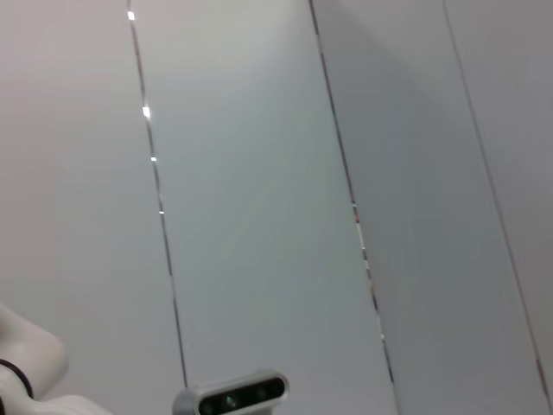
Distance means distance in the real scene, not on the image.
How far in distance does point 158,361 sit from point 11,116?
0.517 m

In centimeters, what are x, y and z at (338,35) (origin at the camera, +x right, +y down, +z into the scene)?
(11.7, -36.4, 110.1)

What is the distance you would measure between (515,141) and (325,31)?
582 millimetres

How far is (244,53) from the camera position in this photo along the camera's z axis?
1.117m

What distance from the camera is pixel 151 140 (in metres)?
1.024

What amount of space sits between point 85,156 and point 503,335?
0.772 m

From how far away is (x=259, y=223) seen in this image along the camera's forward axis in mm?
1060

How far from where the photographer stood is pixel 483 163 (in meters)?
0.759

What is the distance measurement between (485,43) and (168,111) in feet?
1.960

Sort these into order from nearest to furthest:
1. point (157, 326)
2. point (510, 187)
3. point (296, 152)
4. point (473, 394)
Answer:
1. point (510, 187)
2. point (473, 394)
3. point (157, 326)
4. point (296, 152)

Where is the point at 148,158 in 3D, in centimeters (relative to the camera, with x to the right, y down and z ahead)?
(-26.0, -9.7, 101.5)

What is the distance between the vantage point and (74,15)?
1.023 metres

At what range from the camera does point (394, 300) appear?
1.028 m

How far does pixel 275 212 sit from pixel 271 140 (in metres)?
0.154

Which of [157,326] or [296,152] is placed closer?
[157,326]

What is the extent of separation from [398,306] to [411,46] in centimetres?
48.1

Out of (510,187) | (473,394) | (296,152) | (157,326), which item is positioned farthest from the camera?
(296,152)

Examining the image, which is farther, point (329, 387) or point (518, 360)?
point (329, 387)

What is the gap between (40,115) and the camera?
968 mm

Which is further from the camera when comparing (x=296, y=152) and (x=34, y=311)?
(x=296, y=152)

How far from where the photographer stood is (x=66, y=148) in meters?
0.973

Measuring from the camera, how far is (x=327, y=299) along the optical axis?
107.3 centimetres

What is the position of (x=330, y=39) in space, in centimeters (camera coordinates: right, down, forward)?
(10.4, -36.6, 113.3)
